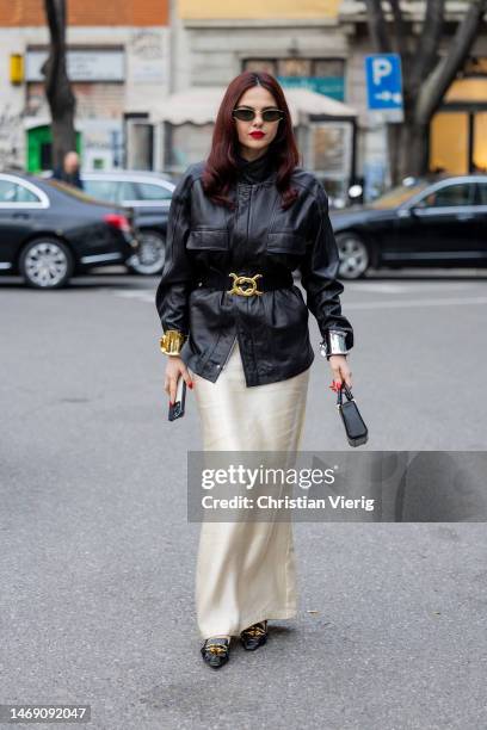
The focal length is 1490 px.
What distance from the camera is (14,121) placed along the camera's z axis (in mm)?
31797

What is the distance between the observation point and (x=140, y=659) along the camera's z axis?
4.50 meters

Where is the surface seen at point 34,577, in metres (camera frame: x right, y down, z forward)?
(-0.76, 0.78, 5.45)

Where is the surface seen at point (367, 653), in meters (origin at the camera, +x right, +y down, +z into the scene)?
(0.38, 0.89, 4.59)

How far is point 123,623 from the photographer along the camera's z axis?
16.1ft

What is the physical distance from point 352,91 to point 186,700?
28.0m

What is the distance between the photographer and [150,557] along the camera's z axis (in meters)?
5.77

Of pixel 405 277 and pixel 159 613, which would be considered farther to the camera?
pixel 405 277

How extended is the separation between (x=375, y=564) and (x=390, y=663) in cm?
125

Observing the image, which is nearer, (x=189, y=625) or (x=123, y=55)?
(x=189, y=625)

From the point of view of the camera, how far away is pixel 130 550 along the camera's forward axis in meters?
5.88

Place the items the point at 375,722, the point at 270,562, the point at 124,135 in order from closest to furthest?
the point at 375,722
the point at 270,562
the point at 124,135

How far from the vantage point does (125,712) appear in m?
4.02

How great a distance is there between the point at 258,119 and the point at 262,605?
1.49 metres

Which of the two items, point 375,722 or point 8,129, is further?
point 8,129

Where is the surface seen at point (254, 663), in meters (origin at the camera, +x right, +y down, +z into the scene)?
(0.03, 0.89, 4.46)

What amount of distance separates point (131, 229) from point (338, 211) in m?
3.90

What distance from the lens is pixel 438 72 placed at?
24.6 metres

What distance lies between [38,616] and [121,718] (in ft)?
3.44

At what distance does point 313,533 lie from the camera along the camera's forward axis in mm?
6246

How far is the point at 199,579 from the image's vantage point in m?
4.52

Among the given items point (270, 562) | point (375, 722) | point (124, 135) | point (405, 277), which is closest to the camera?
point (375, 722)

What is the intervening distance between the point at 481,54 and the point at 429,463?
24607 mm
